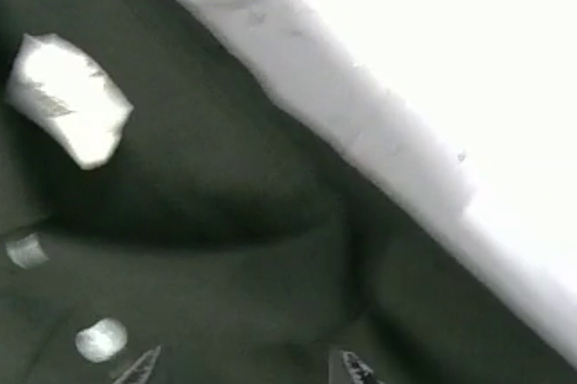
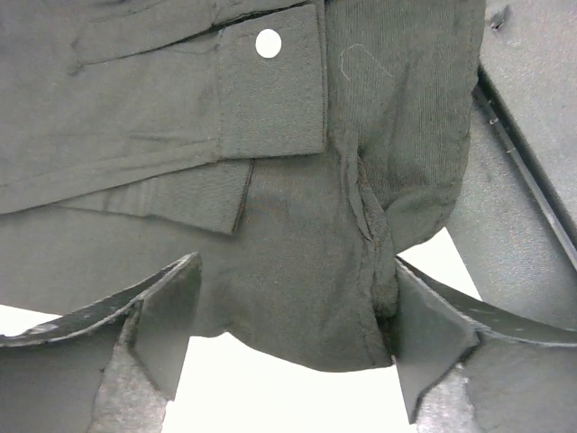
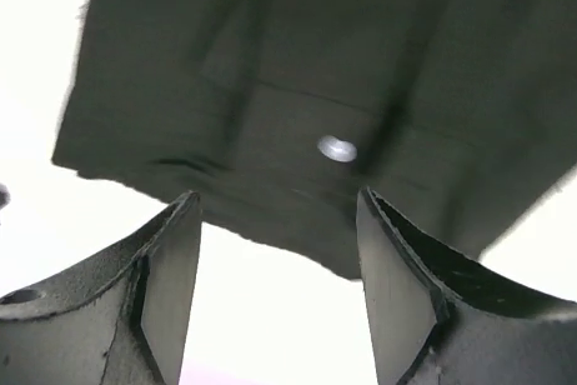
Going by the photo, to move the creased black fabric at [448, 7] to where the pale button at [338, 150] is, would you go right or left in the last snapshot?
left
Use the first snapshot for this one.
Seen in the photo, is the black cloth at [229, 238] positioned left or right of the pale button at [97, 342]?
right
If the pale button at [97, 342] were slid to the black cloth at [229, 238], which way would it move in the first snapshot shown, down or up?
up
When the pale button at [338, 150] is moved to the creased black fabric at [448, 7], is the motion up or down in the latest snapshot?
up
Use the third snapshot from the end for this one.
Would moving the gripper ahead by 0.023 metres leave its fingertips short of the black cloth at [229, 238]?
Yes
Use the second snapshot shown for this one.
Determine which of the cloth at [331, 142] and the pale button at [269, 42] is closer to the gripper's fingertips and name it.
cloth
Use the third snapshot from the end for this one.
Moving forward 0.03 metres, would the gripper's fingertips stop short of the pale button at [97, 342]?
Yes
